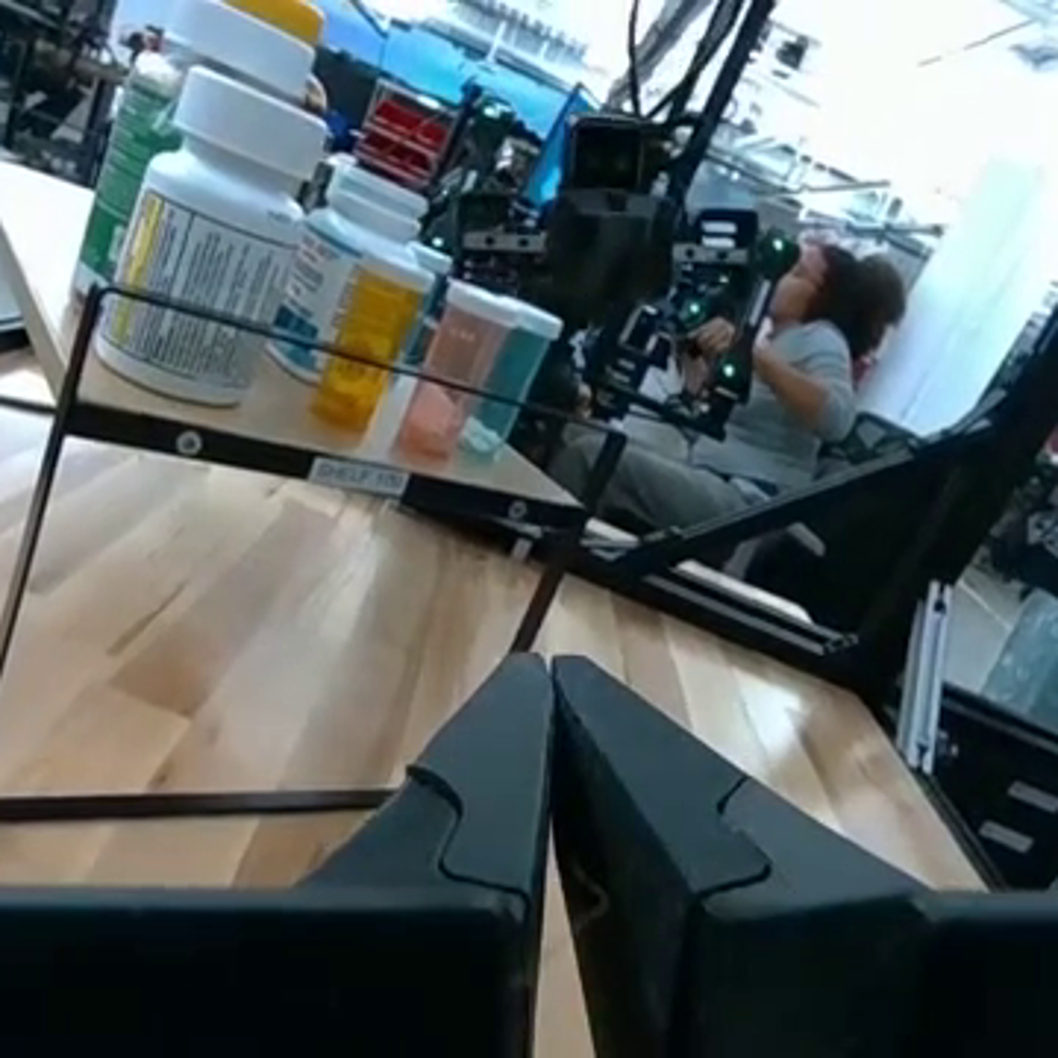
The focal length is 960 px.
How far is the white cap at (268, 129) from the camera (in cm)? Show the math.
Real span ~ 4.2 cm
Edge pixels: (181, 97), (321, 150)
Apparent span = sqrt((321 - 181)**2 + (150 - 97)**2) = 150 px
Distance from the camera = focal length * real span / apparent span = 960 * 4.2 / 150 = 26.9 cm
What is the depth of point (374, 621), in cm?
55.4
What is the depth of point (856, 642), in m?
0.782
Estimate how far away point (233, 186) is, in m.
0.276
